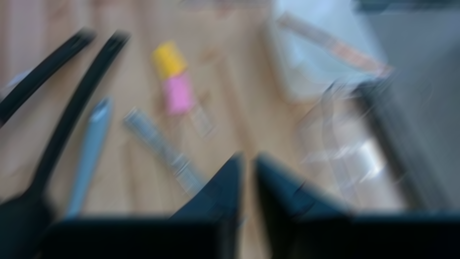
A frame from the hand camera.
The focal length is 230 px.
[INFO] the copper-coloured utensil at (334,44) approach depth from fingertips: 0.318 meters
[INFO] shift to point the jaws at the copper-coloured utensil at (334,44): right: 0.167 meters; up: 0.050 meters
